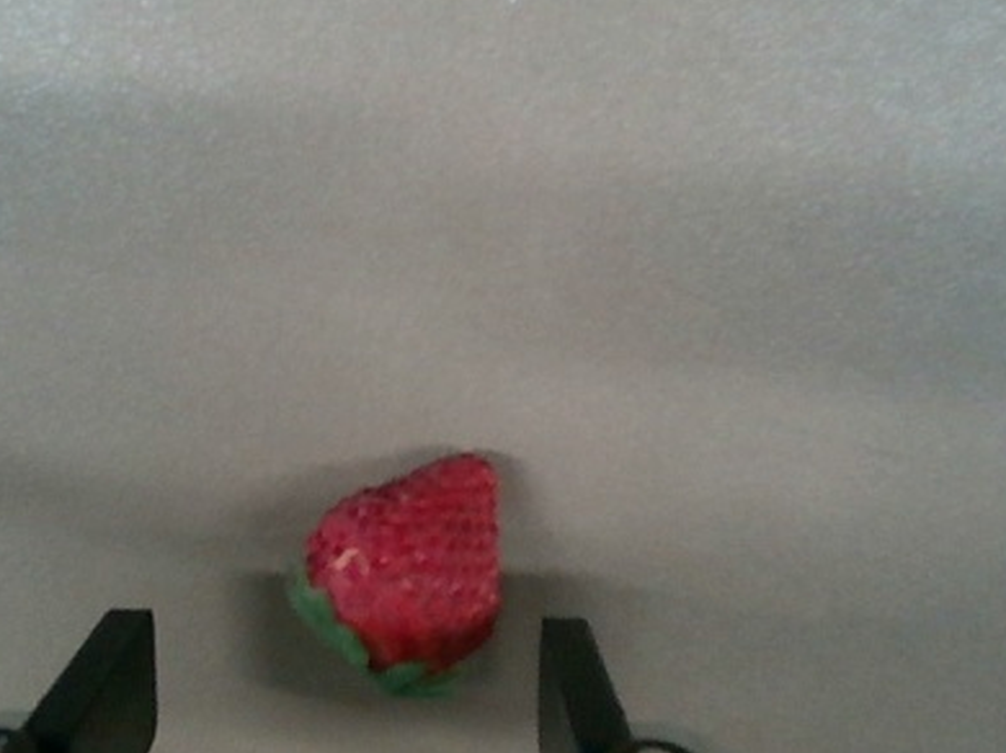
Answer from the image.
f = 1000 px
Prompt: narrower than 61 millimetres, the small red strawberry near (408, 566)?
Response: yes

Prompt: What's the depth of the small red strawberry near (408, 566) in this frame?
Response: 140 millimetres

